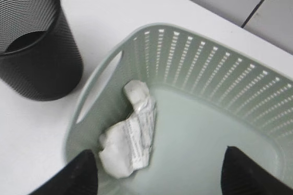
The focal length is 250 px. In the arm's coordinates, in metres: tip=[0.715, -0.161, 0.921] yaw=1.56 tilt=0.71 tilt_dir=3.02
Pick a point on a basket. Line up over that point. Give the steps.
Basket: at (215, 68)
Going straight down, the gripper lands at: (146, 178)
Offset right in the picture: about 0.055 m
Offset up in the picture: about 0.089 m
Picture right, in the arm's axes = (cos(yaw), sin(yaw)) = (cos(1.56), sin(1.56)) = (0.011, 1.000)
Picture up, in the arm's axes = (-sin(yaw), cos(yaw)) = (-1.000, 0.011)
Move = offset right * picture right + offset up * picture up = 0.055 * (0.011, 1.000) + 0.089 * (-1.000, 0.011) = (-0.088, 0.056) m
New position = tip + move = (0.715, -0.161) + (-0.088, 0.056) = (0.627, -0.105) m
Distance to move = sqrt((-0.088)^2 + 0.056^2) = 0.104 m
Lined up before moving (within 0.02 m)? 0.104 >= 0.02, so no
